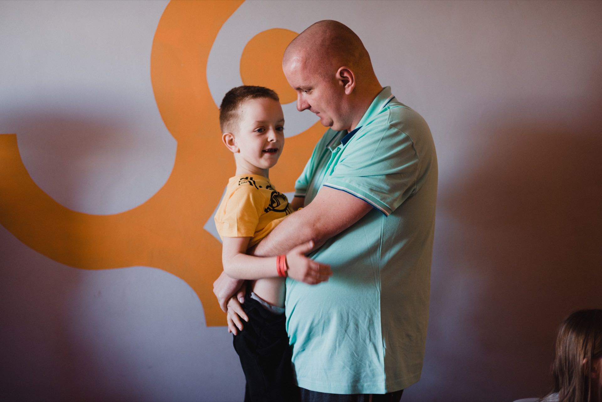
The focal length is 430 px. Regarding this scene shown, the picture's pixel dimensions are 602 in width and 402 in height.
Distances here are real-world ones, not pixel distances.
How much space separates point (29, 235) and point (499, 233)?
2.44 m

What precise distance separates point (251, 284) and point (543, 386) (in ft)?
5.82

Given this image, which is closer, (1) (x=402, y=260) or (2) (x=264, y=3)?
(1) (x=402, y=260)

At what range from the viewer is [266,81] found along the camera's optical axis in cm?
220

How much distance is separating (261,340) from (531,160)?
1683mm

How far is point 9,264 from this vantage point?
7.22ft

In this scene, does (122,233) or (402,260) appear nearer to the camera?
(402,260)

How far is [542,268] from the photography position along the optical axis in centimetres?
225

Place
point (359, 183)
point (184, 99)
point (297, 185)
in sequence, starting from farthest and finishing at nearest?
point (184, 99) → point (297, 185) → point (359, 183)

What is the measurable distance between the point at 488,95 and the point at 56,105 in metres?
2.21

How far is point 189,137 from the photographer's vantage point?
2201mm

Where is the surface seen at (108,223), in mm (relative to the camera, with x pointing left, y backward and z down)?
(1000, -2213, 115)

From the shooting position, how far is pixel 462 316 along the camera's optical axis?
2273 millimetres

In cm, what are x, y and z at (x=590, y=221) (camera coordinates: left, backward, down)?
(-151, -223, 11)

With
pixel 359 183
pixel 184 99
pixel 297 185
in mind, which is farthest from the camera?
pixel 184 99

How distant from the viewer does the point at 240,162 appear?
5.41 ft

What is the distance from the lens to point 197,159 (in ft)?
7.27

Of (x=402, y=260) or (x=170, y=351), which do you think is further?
(x=170, y=351)

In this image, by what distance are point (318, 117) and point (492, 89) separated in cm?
91

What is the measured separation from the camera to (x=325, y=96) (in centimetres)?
147

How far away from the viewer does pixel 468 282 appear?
7.43 feet

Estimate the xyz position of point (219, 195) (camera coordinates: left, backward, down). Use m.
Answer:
(0.43, -2.23, -0.03)

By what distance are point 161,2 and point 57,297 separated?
1615mm
